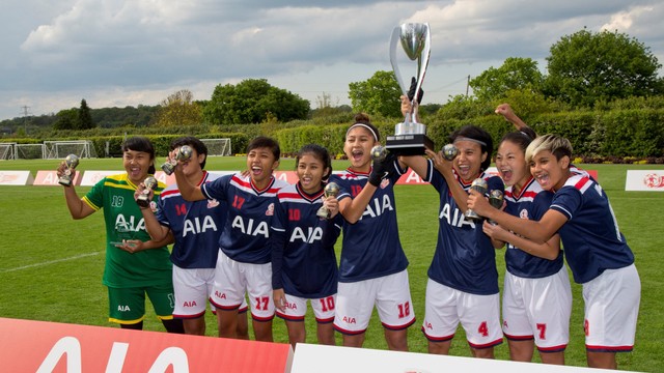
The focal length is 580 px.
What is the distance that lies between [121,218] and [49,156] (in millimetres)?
51302

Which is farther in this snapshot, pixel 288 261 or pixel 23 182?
pixel 23 182

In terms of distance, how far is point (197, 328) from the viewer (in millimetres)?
5105

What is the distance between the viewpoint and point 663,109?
89.3 feet

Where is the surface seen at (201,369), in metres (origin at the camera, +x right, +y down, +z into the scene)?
(-0.75, 1.05, 3.32)

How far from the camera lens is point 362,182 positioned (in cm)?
453

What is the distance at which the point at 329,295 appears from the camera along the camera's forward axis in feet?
15.5

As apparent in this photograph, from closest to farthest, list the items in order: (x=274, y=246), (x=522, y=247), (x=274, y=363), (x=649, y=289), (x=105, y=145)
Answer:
(x=274, y=363), (x=522, y=247), (x=274, y=246), (x=649, y=289), (x=105, y=145)

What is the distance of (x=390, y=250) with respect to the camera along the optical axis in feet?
14.7

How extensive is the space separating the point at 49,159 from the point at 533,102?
38871 mm

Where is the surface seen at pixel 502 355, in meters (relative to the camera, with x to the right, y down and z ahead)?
(1.62, 1.61, 5.49)

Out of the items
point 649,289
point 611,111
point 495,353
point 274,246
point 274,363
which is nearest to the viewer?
point 274,363

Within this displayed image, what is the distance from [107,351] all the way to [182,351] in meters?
0.48

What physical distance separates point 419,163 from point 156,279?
2.58 meters

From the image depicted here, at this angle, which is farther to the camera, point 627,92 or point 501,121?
point 627,92

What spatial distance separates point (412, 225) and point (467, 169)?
8561 millimetres

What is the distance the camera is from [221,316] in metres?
5.00

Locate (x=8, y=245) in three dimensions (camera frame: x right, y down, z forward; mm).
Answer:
(-6461, 1172, 11547)

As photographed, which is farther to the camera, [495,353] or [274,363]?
[495,353]

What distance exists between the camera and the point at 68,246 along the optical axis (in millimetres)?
11312

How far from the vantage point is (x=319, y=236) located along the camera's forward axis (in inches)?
184

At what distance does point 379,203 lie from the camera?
177 inches

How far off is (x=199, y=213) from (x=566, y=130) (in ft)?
94.5
